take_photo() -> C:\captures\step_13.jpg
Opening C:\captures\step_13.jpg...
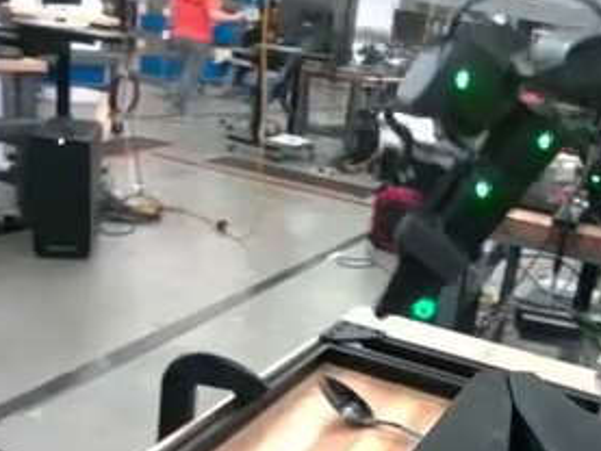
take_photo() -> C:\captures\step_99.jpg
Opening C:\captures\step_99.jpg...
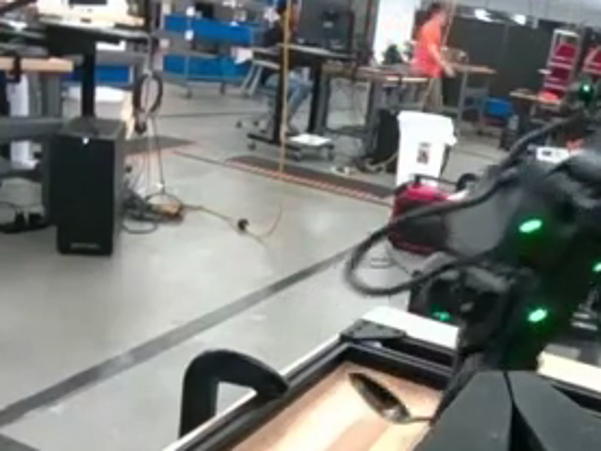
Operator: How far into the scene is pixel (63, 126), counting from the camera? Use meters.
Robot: 3.77 m
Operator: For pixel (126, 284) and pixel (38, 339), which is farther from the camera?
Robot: pixel (126, 284)
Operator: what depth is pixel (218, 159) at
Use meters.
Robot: 5.77 m
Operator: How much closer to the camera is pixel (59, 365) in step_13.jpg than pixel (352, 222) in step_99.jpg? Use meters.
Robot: 2.06 m
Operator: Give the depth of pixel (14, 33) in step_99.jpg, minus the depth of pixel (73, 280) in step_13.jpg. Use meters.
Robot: 0.65 m
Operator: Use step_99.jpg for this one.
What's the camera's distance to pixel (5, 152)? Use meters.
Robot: 4.20 m
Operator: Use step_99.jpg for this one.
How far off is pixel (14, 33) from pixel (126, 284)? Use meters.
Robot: 1.54 m
